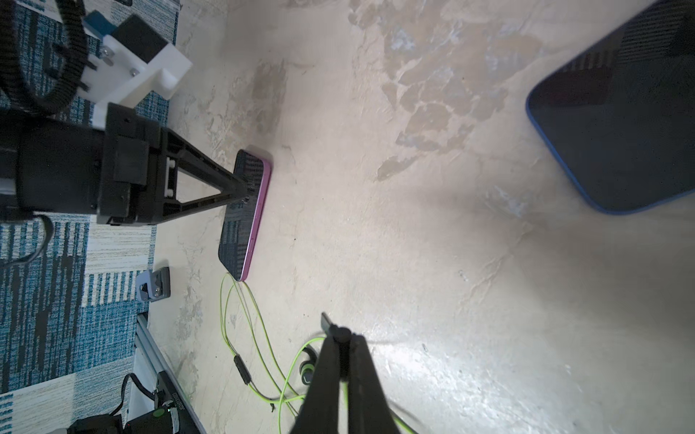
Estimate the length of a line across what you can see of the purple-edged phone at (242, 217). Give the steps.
True span ≈ 14.8 cm
Endpoints: (231, 275), (255, 155)
Span in the image = √((255 - 231)² + (275 - 155)²) = 122 px
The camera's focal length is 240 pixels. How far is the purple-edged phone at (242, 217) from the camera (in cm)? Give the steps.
Depth = focal length × true span / span in the image = 240 × 14.8 / 122 = 29.1 cm
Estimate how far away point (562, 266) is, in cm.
12.4
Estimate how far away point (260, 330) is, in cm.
28.5
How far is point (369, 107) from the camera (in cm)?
20.3
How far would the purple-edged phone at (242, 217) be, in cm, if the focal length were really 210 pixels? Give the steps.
Depth = focal length × true span / span in the image = 210 × 14.8 / 122 = 25.5 cm
